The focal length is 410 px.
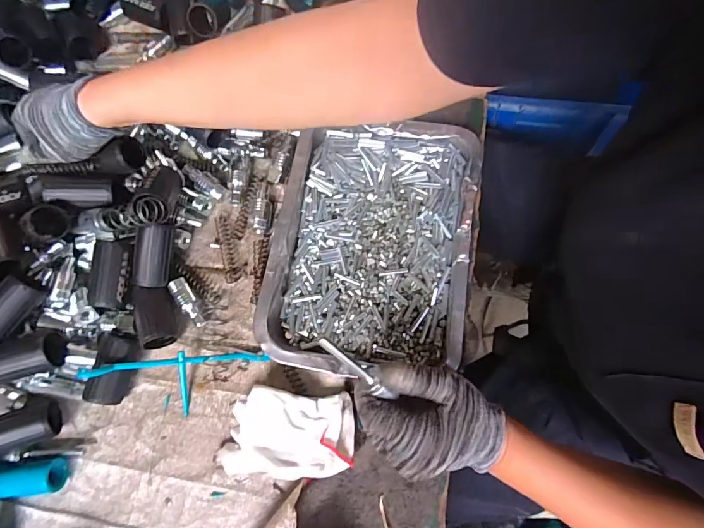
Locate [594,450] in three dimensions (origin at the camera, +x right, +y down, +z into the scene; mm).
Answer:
(253, 194, 431)

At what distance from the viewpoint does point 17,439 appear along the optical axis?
1.223 feet

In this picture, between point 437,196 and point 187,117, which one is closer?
point 187,117

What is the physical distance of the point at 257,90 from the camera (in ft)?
1.11

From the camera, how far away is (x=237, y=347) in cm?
40.5

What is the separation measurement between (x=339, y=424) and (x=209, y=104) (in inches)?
11.65

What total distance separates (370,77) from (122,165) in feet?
0.85

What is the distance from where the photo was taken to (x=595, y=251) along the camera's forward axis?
31.4 centimetres

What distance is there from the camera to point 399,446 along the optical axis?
30.1 cm

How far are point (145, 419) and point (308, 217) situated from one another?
25.1 cm

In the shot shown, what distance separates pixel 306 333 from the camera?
1.285 ft

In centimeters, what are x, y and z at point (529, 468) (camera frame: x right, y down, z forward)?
(13.8, 15.9, 32.3)

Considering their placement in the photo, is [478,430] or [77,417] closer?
[478,430]

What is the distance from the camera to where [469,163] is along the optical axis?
409mm

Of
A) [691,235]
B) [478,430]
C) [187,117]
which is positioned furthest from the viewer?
[187,117]

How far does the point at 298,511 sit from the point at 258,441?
0.07m

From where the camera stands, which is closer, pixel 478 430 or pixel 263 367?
pixel 478 430

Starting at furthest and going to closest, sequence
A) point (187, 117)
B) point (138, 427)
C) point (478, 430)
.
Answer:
point (138, 427), point (187, 117), point (478, 430)

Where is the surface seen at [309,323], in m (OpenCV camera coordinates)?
(-0.040, 0.057, 0.393)

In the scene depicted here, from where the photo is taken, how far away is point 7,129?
1.471ft

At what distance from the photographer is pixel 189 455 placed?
387mm

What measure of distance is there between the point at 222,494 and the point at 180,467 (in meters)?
0.05

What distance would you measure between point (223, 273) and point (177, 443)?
166 mm
